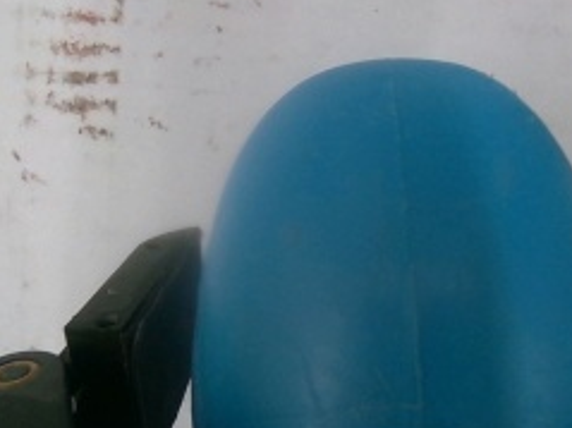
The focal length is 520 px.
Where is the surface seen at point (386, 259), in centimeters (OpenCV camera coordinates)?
(1.4, 0.6, 7.1)

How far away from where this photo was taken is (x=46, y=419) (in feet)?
0.20

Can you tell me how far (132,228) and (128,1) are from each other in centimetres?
9.6

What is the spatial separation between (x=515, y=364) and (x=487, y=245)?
1.7 cm

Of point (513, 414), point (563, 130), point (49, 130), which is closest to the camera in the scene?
point (513, 414)

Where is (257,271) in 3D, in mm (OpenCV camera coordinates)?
(-4, 8, 74)

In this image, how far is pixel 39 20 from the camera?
0.729 ft

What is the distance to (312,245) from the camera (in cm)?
7.3

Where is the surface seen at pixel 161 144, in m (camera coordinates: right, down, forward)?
(-0.053, -0.030, 0.227)

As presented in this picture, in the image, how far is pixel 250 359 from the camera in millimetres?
68

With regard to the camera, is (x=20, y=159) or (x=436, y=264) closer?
(x=436, y=264)

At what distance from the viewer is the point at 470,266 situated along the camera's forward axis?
0.07m

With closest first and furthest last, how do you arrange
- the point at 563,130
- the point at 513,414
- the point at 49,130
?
1. the point at 513,414
2. the point at 563,130
3. the point at 49,130

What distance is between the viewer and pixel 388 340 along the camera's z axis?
6.5 centimetres

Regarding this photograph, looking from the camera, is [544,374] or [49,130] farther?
[49,130]

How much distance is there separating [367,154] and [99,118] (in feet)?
0.58

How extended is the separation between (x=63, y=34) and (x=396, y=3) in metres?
0.14

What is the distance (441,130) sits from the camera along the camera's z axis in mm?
84

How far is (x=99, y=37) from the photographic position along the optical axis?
22.1 cm

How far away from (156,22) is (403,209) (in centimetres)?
17.6

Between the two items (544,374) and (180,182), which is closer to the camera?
(544,374)

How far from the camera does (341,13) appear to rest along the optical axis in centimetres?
20.8
